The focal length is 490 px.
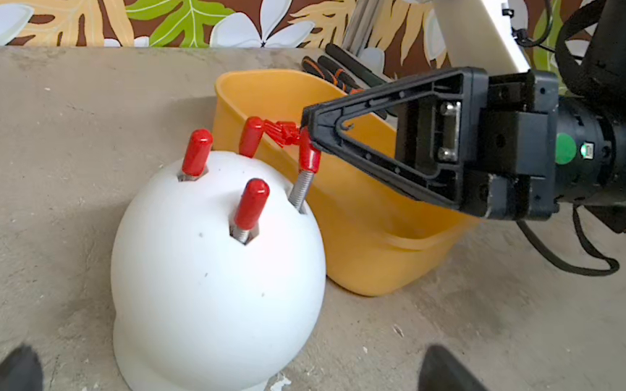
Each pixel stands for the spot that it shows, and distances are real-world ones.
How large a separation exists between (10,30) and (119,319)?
446mm

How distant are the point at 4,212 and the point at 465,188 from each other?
0.298 m

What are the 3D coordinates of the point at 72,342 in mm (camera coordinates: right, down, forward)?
(-138, 77, 278)

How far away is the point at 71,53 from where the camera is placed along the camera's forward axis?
1.712 ft

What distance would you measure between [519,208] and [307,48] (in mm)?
716

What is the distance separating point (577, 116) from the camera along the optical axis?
276mm

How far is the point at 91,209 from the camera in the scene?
356 millimetres

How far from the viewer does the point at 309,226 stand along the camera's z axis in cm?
26.1

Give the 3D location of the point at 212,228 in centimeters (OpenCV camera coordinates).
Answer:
(-4.8, 1.3, 22.7)

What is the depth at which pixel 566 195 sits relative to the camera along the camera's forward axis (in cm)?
28.5

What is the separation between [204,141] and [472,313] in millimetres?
295

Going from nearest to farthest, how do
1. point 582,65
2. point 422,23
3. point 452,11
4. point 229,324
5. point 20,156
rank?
point 229,324 → point 452,11 → point 582,65 → point 20,156 → point 422,23

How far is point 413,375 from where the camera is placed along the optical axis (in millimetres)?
367

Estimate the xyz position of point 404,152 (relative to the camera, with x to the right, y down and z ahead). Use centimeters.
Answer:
(4.8, -2.4, 27.8)

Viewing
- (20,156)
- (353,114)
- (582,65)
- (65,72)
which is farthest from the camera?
(65,72)

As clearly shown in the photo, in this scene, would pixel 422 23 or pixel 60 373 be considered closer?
pixel 60 373

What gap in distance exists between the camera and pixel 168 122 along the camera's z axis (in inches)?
19.18

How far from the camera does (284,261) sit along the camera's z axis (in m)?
0.240

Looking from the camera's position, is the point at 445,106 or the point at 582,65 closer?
the point at 445,106

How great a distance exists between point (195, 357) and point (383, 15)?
32.57 inches

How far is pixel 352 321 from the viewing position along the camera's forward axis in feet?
1.253

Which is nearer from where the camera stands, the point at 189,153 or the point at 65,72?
the point at 189,153

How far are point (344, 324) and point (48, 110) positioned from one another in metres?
0.317
